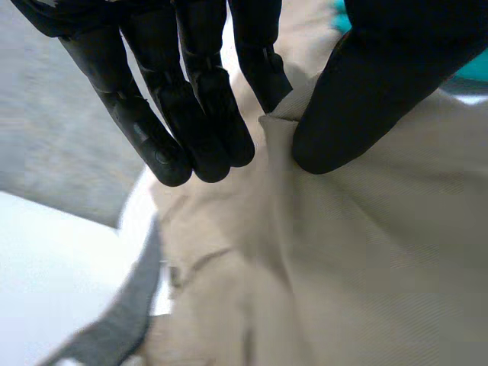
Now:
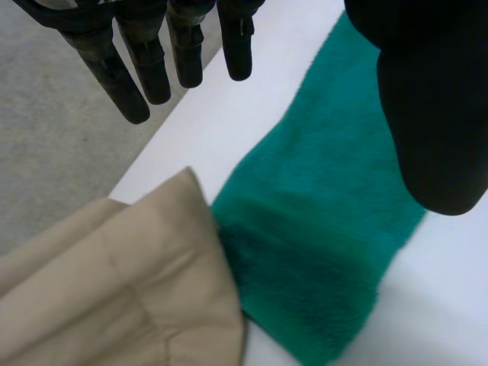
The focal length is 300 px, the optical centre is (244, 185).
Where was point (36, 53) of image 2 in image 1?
out of view
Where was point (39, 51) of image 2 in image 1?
out of view
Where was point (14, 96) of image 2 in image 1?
out of view
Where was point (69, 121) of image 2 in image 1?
out of view
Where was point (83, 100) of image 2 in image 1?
out of view
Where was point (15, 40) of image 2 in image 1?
out of view
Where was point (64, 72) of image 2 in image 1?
out of view
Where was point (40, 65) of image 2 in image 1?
out of view
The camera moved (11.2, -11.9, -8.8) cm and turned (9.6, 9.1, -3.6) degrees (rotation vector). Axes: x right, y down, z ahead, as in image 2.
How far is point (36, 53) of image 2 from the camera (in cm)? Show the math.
Same point in image 1: out of view, so can't triangulate
Estimated depth ≈ 50.5 cm
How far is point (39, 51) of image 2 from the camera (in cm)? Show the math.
Same point in image 1: out of view, so can't triangulate
Estimated depth ≈ 50.6 cm
